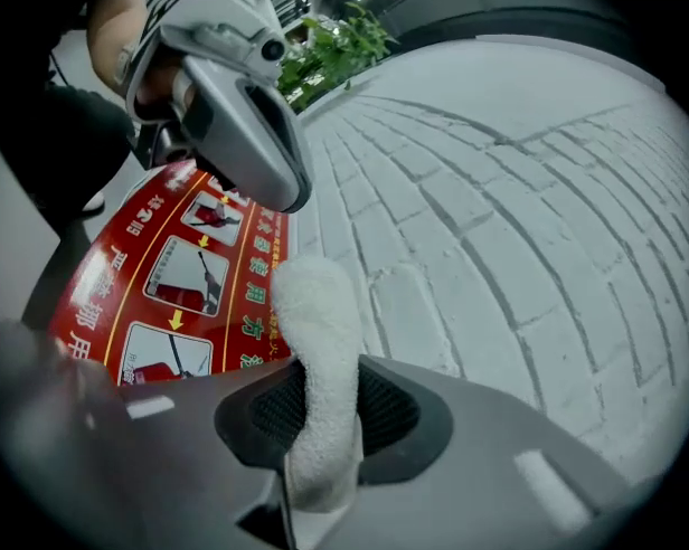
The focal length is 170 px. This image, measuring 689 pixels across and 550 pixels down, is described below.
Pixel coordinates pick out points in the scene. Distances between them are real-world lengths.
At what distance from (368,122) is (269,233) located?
1.726ft

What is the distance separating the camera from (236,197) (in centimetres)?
19.1

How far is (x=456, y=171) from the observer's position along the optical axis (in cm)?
20.5

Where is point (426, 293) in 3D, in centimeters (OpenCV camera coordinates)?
(8.9, 2.0, 17.2)

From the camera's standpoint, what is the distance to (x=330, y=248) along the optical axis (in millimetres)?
282

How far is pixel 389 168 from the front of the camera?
0.941 feet

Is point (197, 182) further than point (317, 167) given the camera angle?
No

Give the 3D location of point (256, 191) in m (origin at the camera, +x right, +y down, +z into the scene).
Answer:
(-0.043, -0.042, 0.073)

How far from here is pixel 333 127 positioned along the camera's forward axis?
23.16 inches

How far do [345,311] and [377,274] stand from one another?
12.7cm

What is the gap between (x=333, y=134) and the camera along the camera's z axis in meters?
0.538

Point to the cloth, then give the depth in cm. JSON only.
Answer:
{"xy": [315, 326], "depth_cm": 8.8}

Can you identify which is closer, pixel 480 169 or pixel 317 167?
pixel 480 169

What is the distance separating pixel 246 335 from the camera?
0.127 meters

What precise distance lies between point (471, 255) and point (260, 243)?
0.246 metres

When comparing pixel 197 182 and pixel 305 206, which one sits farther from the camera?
pixel 305 206

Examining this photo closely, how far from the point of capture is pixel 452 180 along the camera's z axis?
205mm

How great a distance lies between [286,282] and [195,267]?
0.094 meters
